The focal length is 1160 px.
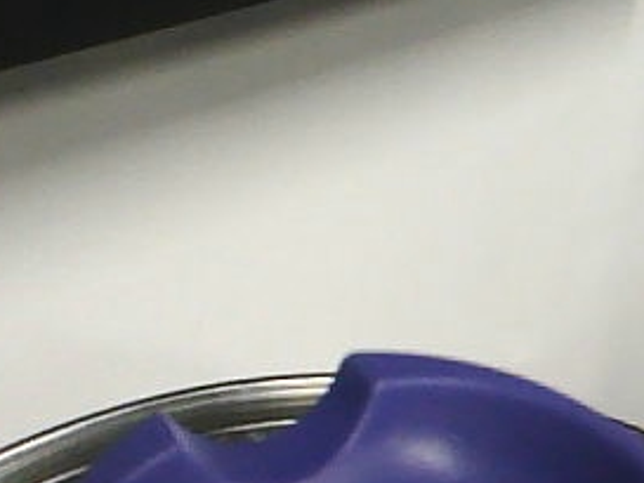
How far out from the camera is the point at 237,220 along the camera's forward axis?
376mm

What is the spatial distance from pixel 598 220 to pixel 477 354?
9.1 centimetres

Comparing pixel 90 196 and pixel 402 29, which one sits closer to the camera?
pixel 90 196

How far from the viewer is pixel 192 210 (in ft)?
1.192

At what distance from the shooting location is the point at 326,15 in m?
0.383

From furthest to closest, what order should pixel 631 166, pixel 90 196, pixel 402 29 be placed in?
pixel 631 166, pixel 402 29, pixel 90 196

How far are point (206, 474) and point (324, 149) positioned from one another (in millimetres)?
285

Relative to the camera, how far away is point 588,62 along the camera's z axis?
0.488m

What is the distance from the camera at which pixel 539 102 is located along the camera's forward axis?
472 mm

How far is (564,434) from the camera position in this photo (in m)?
0.120

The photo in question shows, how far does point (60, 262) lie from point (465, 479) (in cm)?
23.2

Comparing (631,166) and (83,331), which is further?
(631,166)

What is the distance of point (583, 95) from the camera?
0.491 m

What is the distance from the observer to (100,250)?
0.343 m

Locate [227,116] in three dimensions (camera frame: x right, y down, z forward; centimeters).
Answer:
(-2.9, -3.9, 36.4)

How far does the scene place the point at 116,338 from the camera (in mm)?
353

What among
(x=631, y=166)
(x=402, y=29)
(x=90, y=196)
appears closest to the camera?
(x=90, y=196)

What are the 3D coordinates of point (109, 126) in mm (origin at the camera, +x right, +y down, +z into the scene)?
(-60, -33, 336)

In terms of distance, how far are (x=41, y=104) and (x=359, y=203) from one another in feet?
0.429

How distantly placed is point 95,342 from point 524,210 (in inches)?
8.12

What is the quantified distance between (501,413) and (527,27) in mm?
353

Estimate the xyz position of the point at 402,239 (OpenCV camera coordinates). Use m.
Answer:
(0.030, -0.001, 0.433)
